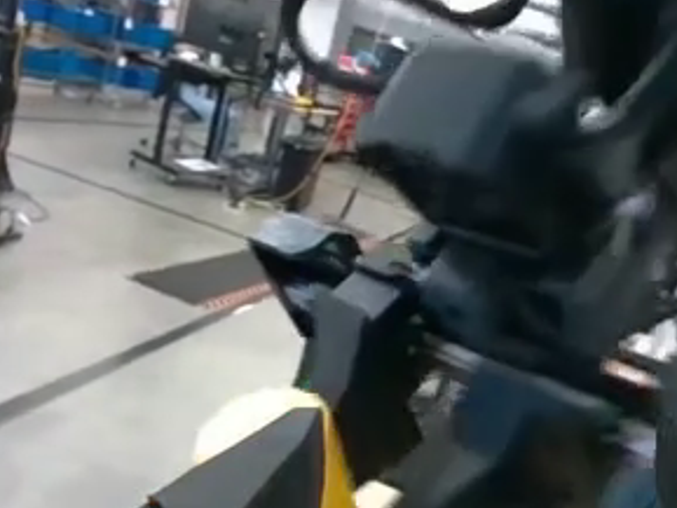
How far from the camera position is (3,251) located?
3.851 metres

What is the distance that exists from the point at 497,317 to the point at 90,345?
10.114 feet

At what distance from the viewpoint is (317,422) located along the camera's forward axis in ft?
0.327

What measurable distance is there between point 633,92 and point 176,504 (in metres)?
0.145

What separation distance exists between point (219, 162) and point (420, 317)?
19.441 ft

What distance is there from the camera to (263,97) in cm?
587.1

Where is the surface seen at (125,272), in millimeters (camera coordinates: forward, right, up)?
(4009, -1059, -104)

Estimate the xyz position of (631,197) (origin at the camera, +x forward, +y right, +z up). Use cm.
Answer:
(18.6, 7.4, 1.4)

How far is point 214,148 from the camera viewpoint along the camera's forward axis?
602.2 cm

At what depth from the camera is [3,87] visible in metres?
4.471

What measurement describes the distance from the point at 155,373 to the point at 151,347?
0.248 m

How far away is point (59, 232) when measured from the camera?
433.0 cm

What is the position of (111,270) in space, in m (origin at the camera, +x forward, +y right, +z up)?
(3.997, -1.124, -0.092)

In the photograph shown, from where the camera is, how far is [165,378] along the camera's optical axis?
2.970 metres

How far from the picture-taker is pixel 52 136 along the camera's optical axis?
617.0 cm

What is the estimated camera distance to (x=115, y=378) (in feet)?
9.442
